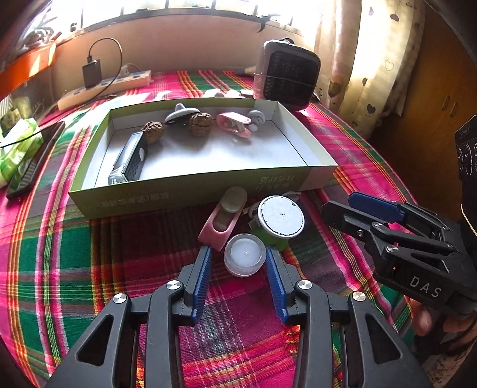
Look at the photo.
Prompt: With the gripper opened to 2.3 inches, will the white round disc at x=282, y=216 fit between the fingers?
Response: Yep

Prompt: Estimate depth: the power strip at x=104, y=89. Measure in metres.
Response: 0.271 metres

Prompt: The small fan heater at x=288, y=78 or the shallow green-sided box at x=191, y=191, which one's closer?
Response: The shallow green-sided box

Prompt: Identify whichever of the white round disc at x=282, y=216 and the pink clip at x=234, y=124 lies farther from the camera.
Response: The pink clip

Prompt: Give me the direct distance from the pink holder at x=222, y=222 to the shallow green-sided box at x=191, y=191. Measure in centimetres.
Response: 3.4 centimetres

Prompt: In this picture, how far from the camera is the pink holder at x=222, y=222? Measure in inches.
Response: 4.8 inches

